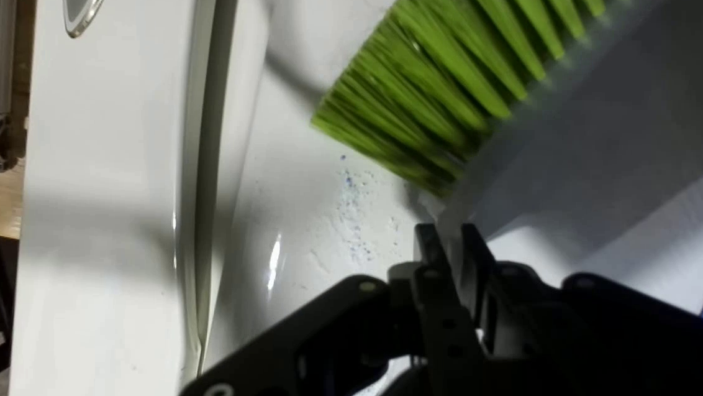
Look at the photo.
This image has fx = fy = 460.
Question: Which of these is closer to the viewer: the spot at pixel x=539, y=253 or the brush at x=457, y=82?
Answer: The brush at x=457, y=82

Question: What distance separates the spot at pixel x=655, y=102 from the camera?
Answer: 7.1 in

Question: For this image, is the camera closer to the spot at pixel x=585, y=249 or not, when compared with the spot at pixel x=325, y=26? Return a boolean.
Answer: False

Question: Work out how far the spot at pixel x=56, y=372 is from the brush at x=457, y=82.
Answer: 10.1 in

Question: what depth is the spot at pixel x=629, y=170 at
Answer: 7.3 in

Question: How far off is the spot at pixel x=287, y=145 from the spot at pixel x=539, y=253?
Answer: 4.6 in

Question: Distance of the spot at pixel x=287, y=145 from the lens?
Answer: 7.1 in

